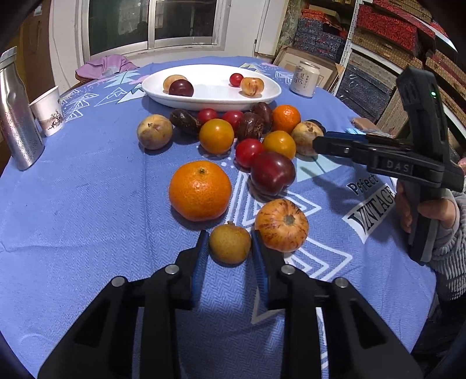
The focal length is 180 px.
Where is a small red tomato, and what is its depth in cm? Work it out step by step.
Location: (248, 149)
Endpoints: (237, 163), (257, 140)
Apparent size = √((257 - 237)² + (163 - 140)²) = 30 px
True size ≈ 3.1 cm
Distance = focal length · true size / apparent size = 180 · 3.1 / 30 = 18.6 cm
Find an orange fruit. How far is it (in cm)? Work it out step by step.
Location: (199, 190)
Endpoints: (168, 191), (231, 191)
Apparent size = 231 - 168 = 63 px
True size ≈ 4.5 cm
Distance = focal length · true size / apparent size = 180 · 4.5 / 63 = 12.9 cm
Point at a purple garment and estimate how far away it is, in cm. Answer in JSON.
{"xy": [105, 66], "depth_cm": 65.9}
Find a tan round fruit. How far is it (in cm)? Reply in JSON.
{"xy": [154, 132], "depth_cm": 16.9}
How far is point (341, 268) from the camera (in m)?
0.118
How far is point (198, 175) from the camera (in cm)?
12.0
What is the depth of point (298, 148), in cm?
20.6
